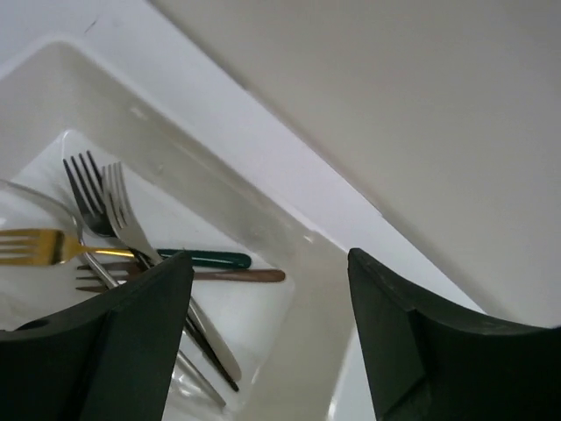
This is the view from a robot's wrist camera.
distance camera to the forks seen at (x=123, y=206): 25.4 centimeters
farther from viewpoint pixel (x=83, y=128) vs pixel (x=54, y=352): pixel (x=83, y=128)
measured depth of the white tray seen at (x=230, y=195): 25.6 centimeters
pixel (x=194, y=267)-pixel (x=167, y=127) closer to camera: pixel (x=167, y=127)
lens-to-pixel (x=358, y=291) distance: 13.3 centimeters
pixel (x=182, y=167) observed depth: 24.6 centimeters
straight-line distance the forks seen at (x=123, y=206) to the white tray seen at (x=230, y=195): 7.9 centimeters
